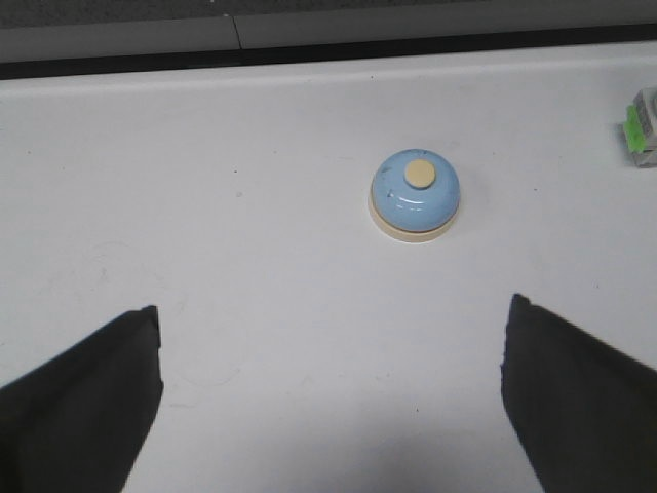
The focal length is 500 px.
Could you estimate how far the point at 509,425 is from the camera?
0.30 m

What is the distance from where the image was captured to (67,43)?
0.40m

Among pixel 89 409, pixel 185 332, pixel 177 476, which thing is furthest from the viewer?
pixel 185 332

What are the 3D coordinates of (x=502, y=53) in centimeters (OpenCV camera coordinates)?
(14.0, -13.7, 40.9)

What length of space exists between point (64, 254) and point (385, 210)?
0.23 meters

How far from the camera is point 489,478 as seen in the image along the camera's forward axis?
29.0 centimetres

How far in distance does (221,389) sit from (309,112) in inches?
8.41

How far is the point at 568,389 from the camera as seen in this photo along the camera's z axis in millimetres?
83

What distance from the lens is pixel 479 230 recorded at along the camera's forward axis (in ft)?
1.15

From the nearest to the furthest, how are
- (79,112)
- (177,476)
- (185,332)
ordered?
(177,476)
(185,332)
(79,112)

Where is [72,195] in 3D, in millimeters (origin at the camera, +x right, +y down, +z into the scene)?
(-190, -21, 375)

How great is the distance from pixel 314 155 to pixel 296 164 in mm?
16

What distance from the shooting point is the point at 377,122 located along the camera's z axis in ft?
1.28

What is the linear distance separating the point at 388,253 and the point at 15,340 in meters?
0.25

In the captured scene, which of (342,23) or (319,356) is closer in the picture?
(319,356)

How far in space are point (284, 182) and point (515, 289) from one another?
0.580ft

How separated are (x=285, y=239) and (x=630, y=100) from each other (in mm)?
282

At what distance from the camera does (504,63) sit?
15.94 inches

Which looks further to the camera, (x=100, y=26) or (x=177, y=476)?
(x=100, y=26)

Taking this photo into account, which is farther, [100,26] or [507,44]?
[507,44]

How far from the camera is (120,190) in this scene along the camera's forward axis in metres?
0.38

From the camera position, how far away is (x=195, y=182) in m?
0.38

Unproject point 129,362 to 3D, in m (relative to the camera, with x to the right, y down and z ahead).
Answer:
(-0.035, 0.024, 0.089)
